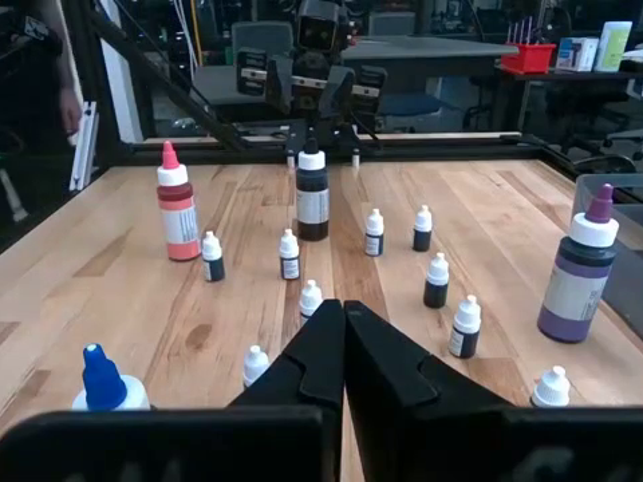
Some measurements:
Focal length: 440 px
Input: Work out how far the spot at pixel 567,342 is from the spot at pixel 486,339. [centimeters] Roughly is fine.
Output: 6
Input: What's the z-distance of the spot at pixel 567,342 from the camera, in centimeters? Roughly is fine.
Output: 33
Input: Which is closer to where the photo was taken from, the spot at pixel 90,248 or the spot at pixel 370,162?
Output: spot at pixel 90,248
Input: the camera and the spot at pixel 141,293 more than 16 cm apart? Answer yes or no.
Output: yes
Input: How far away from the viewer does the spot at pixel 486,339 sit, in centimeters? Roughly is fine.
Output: 33
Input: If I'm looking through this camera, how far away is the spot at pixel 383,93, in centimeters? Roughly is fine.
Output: 54
